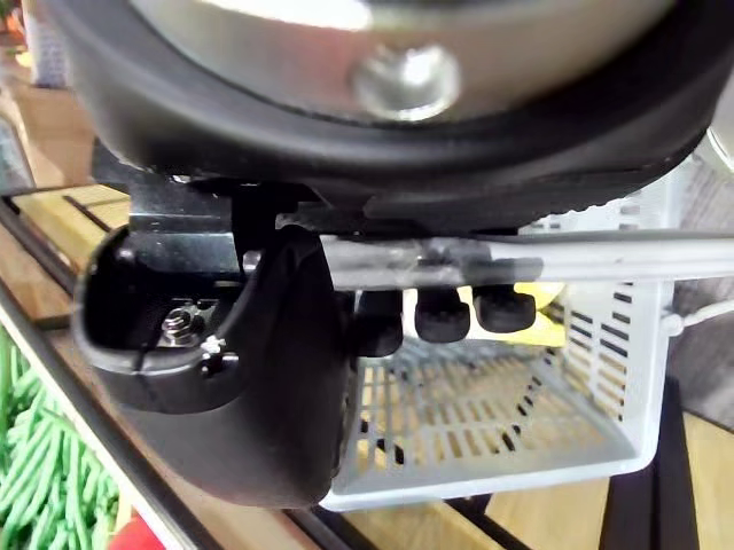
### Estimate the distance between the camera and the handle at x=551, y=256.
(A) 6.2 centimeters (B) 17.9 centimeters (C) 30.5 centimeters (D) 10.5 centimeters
(D)

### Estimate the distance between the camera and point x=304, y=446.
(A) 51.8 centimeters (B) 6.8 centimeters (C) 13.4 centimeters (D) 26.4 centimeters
(B)

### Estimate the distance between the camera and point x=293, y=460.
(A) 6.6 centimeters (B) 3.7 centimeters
(A)

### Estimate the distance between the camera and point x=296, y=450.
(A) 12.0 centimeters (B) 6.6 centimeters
(B)

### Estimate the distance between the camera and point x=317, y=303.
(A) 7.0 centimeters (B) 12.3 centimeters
(A)

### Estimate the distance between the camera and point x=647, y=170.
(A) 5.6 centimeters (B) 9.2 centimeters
(A)

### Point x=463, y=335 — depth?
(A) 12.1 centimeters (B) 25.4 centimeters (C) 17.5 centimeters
(A)

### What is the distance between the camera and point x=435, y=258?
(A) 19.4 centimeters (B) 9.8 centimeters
(B)

